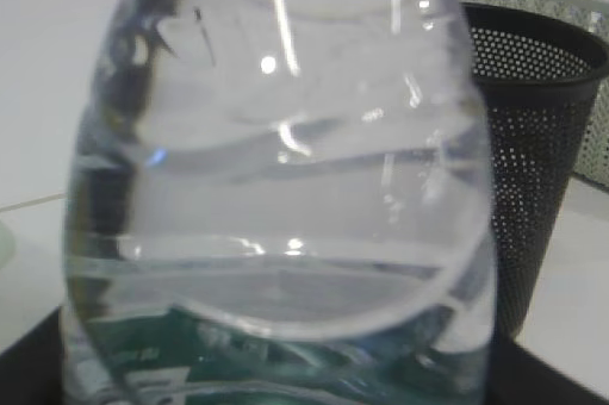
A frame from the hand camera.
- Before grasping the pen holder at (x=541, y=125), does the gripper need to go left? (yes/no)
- no
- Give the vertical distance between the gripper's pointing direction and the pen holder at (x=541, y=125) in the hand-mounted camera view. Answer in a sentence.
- Move 0.019 m up.
